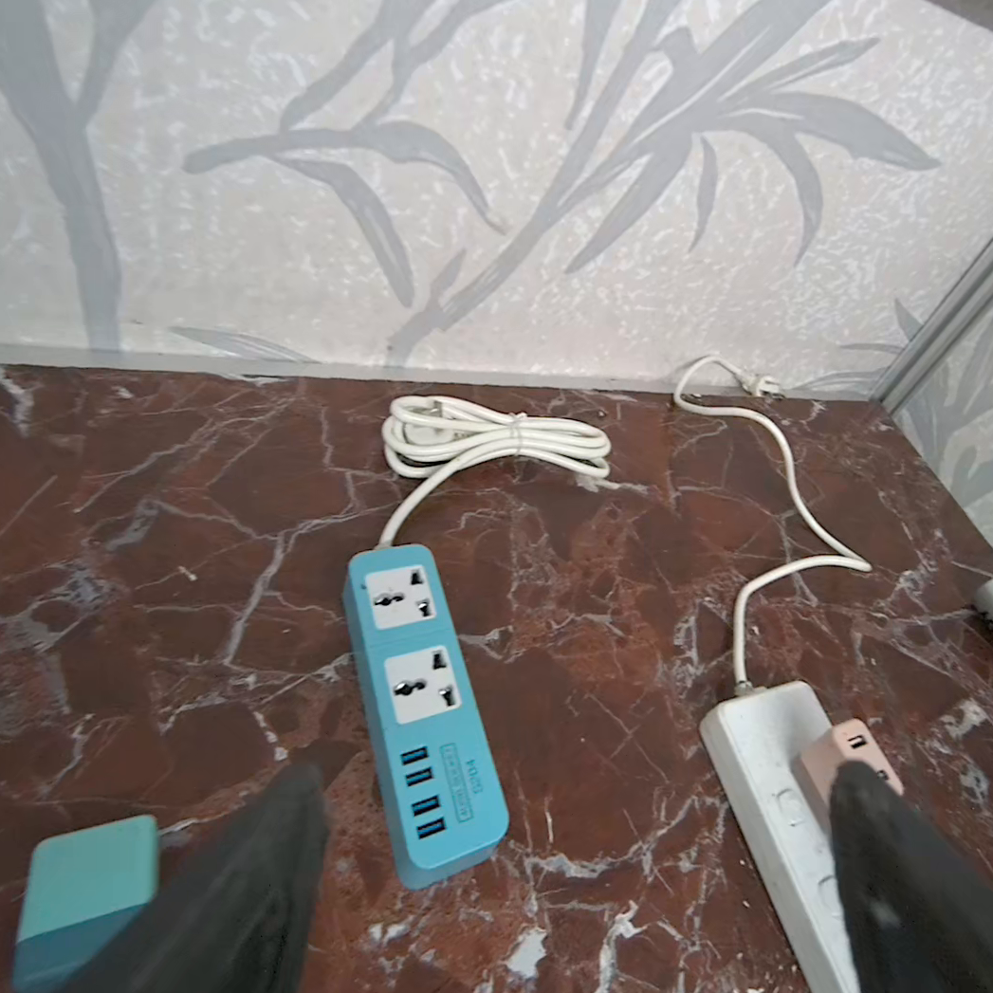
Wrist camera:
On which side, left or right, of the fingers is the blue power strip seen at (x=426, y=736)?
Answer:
left
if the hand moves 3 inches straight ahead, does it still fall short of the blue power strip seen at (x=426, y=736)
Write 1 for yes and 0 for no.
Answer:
1
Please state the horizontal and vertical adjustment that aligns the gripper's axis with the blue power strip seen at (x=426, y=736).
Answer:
2.9 inches to the left, 7.1 inches down
